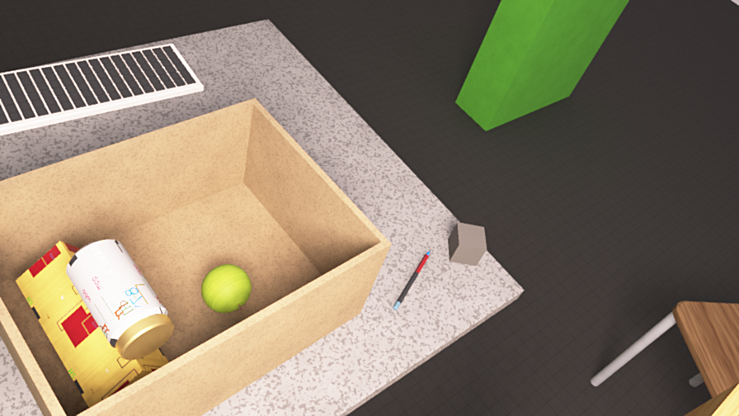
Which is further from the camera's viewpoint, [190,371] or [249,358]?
[249,358]

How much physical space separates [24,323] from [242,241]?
0.299 metres

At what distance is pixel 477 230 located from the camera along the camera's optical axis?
97.0cm

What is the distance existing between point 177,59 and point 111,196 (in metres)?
0.407

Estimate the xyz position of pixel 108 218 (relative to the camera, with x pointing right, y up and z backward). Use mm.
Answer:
(-355, -14, -816)

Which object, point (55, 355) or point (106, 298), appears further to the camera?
point (55, 355)

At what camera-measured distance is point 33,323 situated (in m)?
0.743

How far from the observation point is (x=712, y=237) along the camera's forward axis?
2552 mm

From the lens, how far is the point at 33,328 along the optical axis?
0.739 meters

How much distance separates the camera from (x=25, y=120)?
0.931 metres

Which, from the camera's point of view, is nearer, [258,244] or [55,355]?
[55,355]

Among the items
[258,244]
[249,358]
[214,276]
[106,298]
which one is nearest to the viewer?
[106,298]

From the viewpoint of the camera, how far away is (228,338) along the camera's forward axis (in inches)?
24.16

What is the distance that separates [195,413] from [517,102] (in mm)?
2222

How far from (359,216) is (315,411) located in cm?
25.3

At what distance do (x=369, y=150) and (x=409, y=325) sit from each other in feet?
1.177

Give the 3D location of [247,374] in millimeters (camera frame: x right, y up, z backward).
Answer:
(-148, -202, -730)

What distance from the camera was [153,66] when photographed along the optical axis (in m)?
1.077

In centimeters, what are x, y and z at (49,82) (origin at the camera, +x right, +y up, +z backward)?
(-52.9, 20.6, -99.0)

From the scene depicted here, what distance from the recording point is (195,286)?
83.0 centimetres

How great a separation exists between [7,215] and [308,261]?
0.395 m

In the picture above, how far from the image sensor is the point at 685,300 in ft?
7.457

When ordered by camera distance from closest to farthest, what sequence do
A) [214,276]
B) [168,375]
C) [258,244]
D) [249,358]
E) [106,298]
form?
[168,375] < [106,298] < [249,358] < [214,276] < [258,244]
